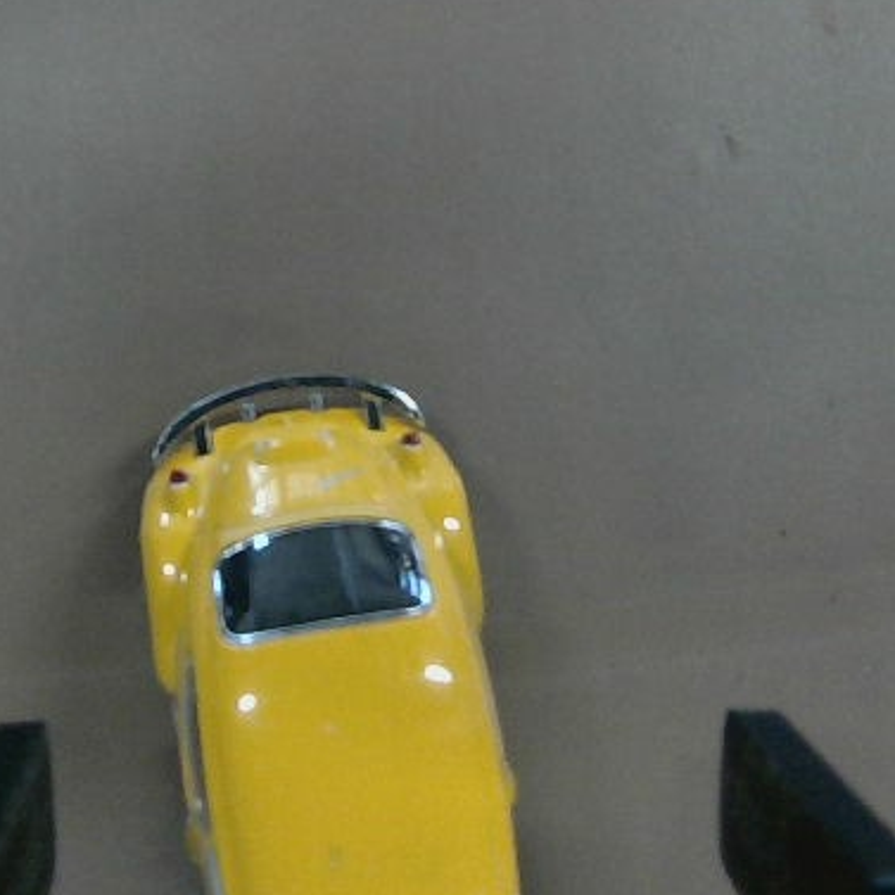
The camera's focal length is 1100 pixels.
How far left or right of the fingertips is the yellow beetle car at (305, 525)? 1.1 centimetres to the left
